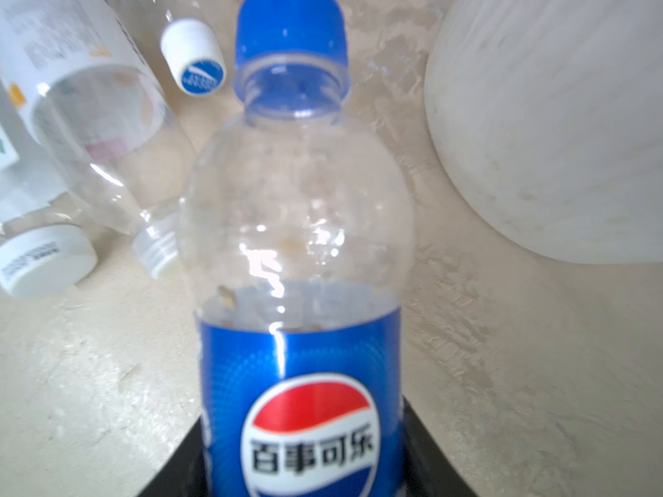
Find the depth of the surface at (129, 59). The distance from the camera to the surface at (129, 59) is 0.130 m.
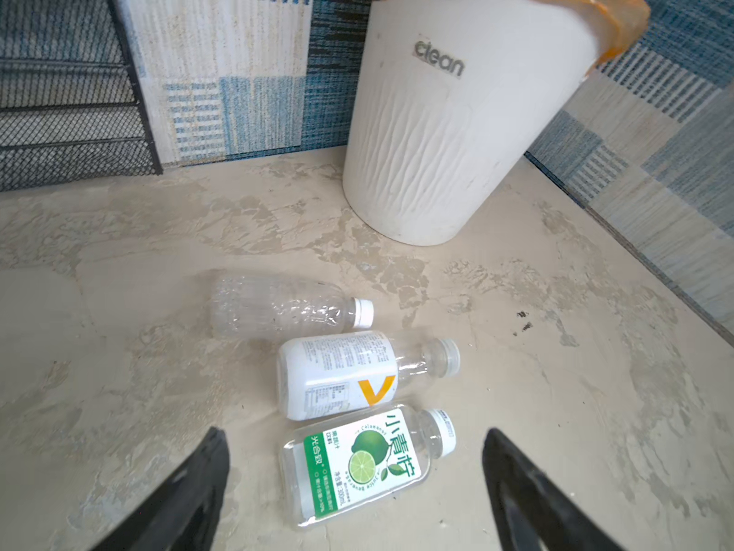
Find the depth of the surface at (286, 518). The distance from the camera to the surface at (286, 518) is 0.256 m.
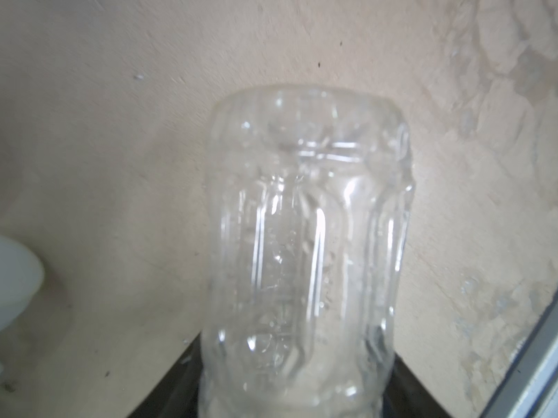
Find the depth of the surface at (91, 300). The distance from the camera to the surface at (91, 300) is 0.121 m.
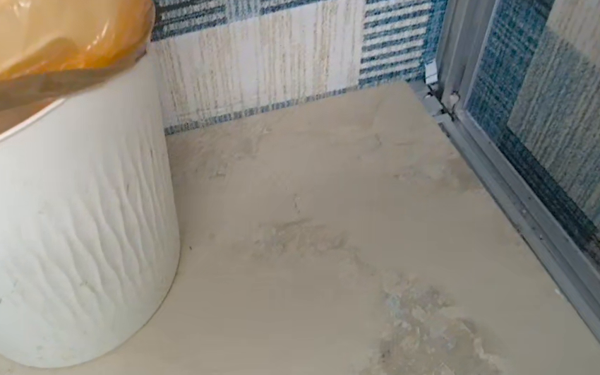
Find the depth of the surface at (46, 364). The distance from the camera to the surface at (46, 364) is 0.356 m.
